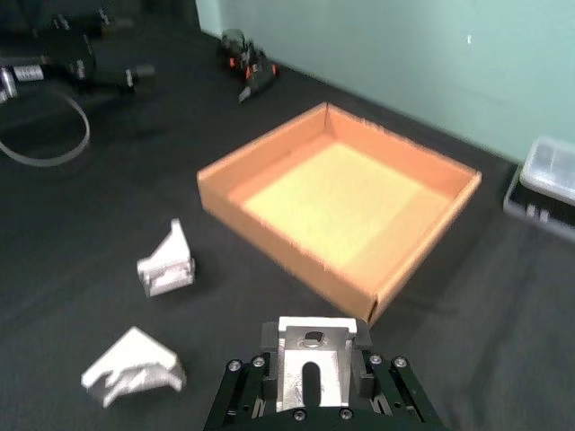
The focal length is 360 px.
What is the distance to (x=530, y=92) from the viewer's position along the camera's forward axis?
2.056 feet

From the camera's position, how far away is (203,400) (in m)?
0.233

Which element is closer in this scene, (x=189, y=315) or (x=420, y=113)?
(x=189, y=315)

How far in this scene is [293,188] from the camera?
0.386 metres

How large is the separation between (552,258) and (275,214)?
27.2 centimetres

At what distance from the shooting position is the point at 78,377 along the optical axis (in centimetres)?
23.9

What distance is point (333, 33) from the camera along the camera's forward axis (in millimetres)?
840

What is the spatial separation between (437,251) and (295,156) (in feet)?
0.634

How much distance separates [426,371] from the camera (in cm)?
25.4

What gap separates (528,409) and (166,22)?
33.39 inches

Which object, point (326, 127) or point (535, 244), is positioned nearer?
point (535, 244)

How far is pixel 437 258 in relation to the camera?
1.083 ft

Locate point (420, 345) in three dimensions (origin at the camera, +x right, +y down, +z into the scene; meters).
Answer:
(0.102, 0.099, 0.268)

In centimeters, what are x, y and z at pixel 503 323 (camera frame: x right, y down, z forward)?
(17.6, 8.8, 28.5)

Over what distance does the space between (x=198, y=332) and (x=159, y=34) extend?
0.644 metres

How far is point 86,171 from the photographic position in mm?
390

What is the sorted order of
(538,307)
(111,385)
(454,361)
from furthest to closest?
(538,307) > (454,361) > (111,385)

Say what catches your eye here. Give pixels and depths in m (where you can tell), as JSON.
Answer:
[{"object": "box", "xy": [279, 242], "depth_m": 0.294}, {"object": "held angle iron", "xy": [312, 373]}]
